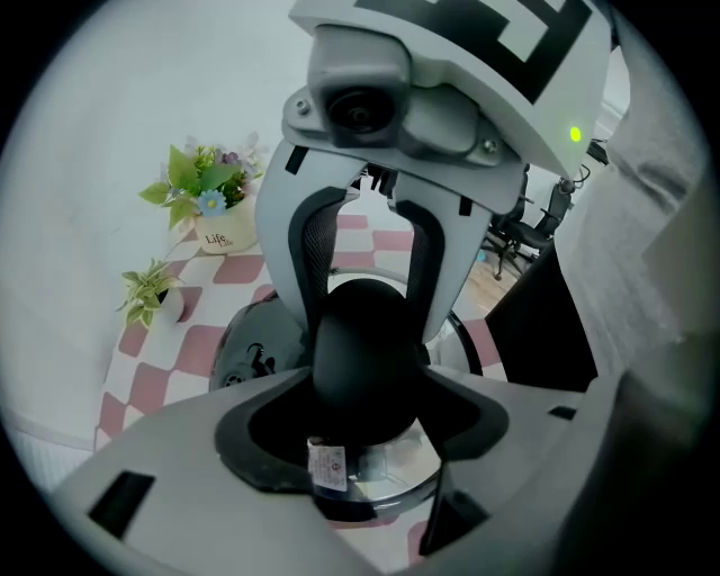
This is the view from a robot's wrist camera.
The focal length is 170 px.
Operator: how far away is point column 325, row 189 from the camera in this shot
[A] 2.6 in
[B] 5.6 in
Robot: [A]
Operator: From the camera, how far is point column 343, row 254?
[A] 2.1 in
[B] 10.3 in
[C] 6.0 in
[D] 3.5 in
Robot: [B]
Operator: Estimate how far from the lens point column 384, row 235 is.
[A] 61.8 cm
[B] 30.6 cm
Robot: [B]
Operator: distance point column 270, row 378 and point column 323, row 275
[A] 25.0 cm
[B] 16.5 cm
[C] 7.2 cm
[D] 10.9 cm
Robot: [C]
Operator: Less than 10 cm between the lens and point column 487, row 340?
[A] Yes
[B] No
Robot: [B]
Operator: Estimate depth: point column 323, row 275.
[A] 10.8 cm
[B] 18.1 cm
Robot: [A]
